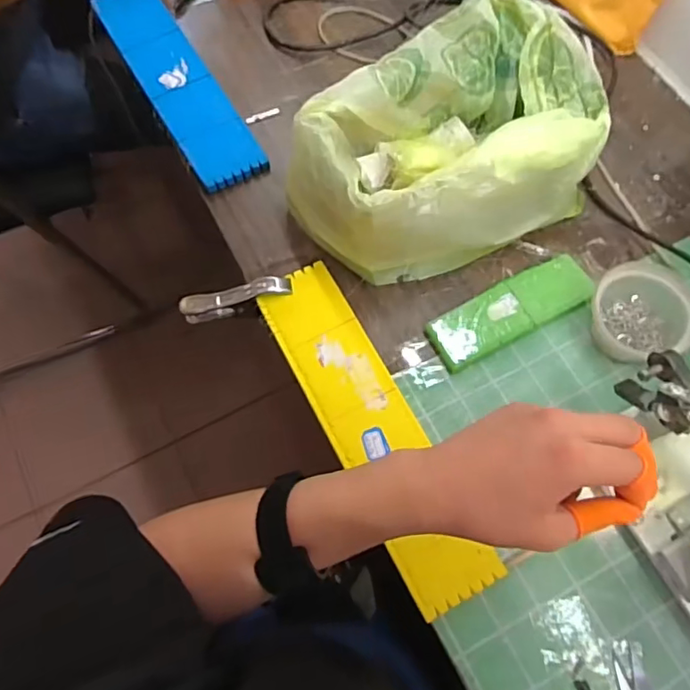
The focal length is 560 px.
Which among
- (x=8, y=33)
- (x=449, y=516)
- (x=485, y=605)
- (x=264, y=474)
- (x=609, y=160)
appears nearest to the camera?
(x=449, y=516)

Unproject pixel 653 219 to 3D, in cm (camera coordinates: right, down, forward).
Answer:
(35.1, -14.2, 63.9)

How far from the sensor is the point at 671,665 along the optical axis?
17.85 inches

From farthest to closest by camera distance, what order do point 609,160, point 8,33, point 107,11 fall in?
1. point 8,33
2. point 107,11
3. point 609,160

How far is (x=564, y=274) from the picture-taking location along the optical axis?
23.19 inches

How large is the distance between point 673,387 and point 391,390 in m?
0.235

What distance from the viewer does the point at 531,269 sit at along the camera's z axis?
1.948 ft

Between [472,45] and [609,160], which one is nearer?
[472,45]

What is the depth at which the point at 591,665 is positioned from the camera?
453mm

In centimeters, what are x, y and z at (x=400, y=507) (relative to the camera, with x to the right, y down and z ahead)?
(3.3, 9.7, 33.4)

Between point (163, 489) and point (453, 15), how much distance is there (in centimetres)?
99.7

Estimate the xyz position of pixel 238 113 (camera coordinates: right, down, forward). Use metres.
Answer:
(-0.128, -0.278, 0.686)

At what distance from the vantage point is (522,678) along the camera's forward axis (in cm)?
45.3

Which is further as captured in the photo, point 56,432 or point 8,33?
point 56,432

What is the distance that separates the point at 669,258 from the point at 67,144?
34.05 inches

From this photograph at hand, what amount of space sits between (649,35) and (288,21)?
0.467m

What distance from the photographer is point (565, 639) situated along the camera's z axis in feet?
1.512

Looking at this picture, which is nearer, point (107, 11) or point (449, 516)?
point (449, 516)

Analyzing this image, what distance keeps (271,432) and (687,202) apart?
0.873 meters

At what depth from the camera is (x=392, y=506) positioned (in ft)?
1.102

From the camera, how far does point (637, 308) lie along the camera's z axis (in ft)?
1.863

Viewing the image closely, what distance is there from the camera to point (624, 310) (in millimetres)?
573

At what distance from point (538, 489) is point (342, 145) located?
0.381 m
